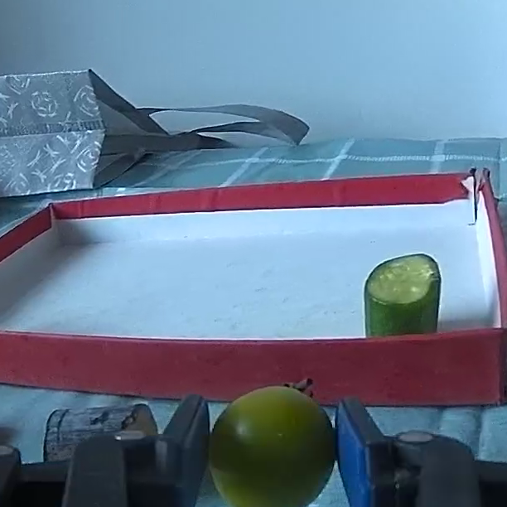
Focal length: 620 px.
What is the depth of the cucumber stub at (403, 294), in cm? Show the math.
Actual size ≈ 3.1 cm
Edges: (365, 296), (439, 293)
Size in the image = √((439 − 365)² + (296 − 293)²) = 74 px
Distance from the camera = focal length × actual size / size in the image = 620 × 3.1 / 74 = 26.0 cm
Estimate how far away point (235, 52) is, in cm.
79.0
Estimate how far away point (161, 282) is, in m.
0.371
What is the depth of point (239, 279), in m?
0.359
